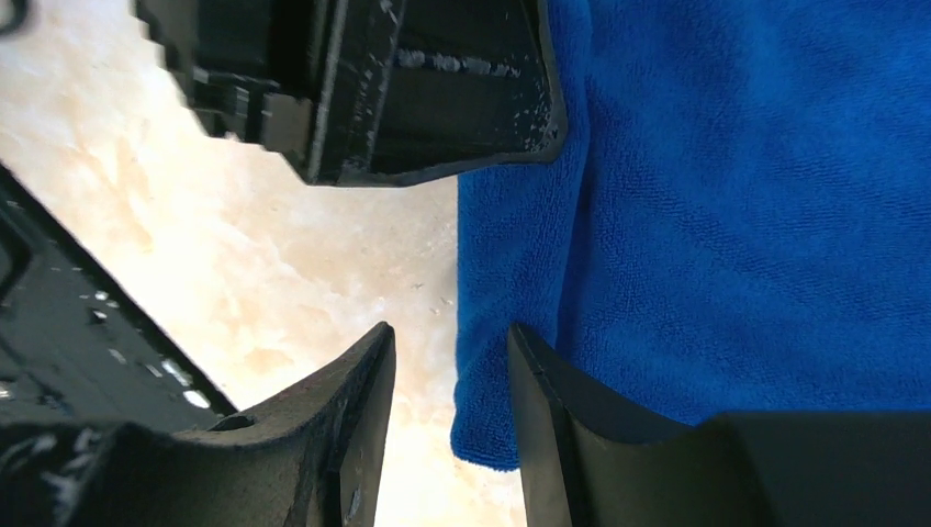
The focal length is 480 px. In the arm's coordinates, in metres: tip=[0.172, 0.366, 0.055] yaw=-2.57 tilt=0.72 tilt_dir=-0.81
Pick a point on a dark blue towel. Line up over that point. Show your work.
Dark blue towel: pixel (706, 255)
Going straight down, the gripper lands at: (458, 324)
Error right in the picture ≈ 0.079 m
Error up in the picture ≈ 0.024 m
Picture right, in the arm's axes = (cos(yaw), sin(yaw)) = (cos(-2.57), sin(-2.57)) = (-0.841, -0.541)
Picture up, in the arm's axes = (-sin(yaw), cos(yaw)) = (0.541, -0.841)
Move = error right * picture right + error up * picture up = 0.079 * (-0.841, -0.541) + 0.024 * (0.541, -0.841) = (-0.053, -0.063) m
Goal = tip + move = (0.172, 0.366) + (-0.053, -0.063) = (0.119, 0.303) m
Distance to move = sqrt((-0.053)^2 + (-0.063)^2) = 0.082 m
Lined up before moving (within 0.02 m)? 0.082 >= 0.02, so no
